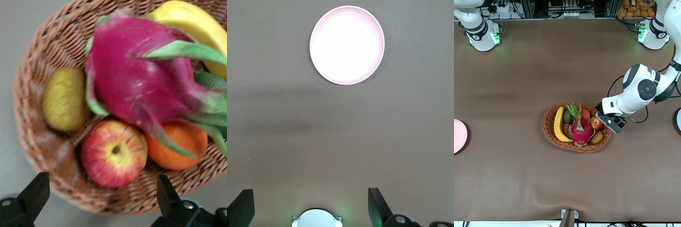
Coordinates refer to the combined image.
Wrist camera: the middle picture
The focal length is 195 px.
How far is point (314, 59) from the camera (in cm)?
52.8
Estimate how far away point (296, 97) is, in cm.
57.9
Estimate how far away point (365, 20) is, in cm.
49.2
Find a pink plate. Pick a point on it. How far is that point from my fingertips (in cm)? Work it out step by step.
Where the fingertips would meet: pixel (311, 191), depth ≈ 16.4 cm
Pink plate: pixel (347, 44), depth ≈ 51.8 cm
Ahead = object depth - fingertip depth = 51.8 - 16.4 = 35.4 cm
Right of the fingertips ≈ 7.4 cm
Down from the fingertips ≈ -26.4 cm
Straight-line distance = √(ahead² + right² + down²) = √(35.4² + 7.4² + (-26.4)²) = 44.8 cm
